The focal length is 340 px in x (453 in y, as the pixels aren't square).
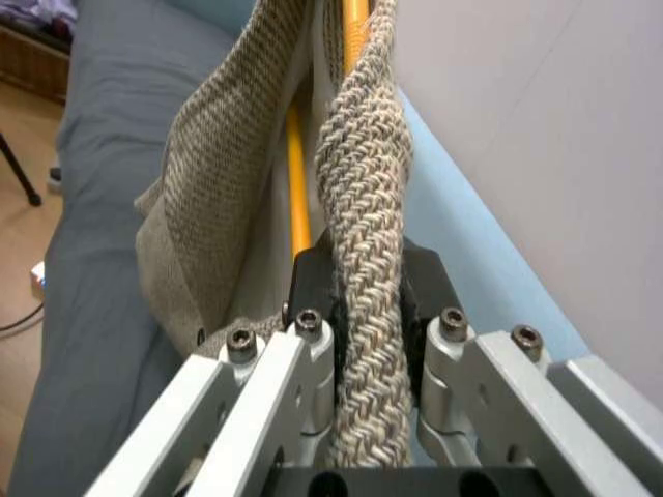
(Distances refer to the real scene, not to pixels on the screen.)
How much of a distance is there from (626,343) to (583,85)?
0.340 metres

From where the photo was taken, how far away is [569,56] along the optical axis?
0.613m

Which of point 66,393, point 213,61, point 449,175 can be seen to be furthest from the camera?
point 213,61

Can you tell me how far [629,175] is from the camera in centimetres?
54.1

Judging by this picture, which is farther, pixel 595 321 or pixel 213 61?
pixel 213 61

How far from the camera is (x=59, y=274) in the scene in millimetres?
558

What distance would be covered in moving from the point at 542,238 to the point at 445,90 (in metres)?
0.358

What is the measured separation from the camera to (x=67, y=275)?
55.7cm

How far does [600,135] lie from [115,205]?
897mm

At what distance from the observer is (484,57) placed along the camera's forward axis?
749 millimetres

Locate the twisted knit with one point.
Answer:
(365,260)

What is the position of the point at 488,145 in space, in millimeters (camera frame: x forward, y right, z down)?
(740, 354, -170)

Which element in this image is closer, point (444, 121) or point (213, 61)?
point (444, 121)

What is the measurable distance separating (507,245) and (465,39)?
397mm

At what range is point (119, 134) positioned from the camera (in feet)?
2.549

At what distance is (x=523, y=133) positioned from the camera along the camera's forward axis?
678 mm

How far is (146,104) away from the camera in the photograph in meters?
0.880

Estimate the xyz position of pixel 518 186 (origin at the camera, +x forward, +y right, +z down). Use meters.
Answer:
(0.687, 0.390, -0.094)
